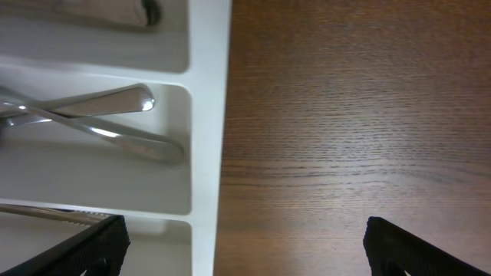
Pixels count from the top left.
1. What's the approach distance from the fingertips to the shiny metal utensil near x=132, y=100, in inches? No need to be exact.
4 inches more.
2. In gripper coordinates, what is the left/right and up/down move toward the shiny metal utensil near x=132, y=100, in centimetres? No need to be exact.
You'd move 8 centimetres to the left and 2 centimetres up.
